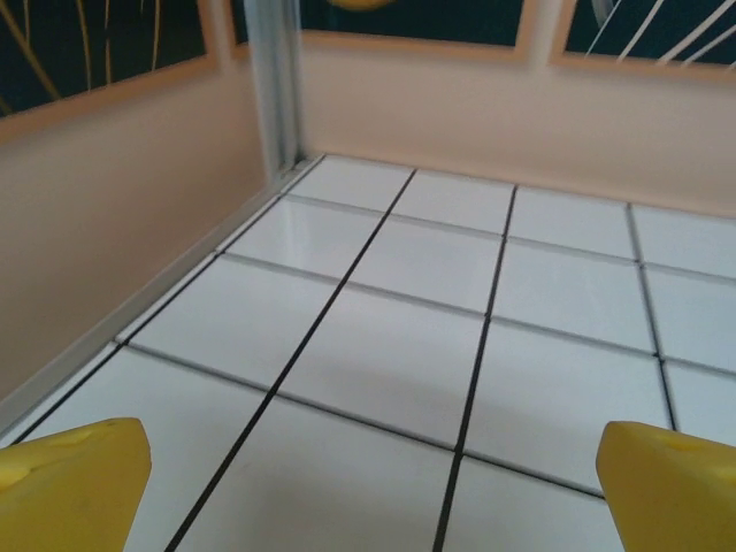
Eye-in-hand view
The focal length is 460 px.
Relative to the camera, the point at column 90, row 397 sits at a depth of 24 centimetres.
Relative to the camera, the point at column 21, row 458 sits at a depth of 7 centimetres.
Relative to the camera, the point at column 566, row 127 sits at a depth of 42 centimetres.
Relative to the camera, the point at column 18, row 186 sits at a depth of 26 centimetres.
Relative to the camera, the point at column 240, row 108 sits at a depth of 43 centimetres.
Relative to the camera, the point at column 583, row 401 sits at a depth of 24 centimetres.
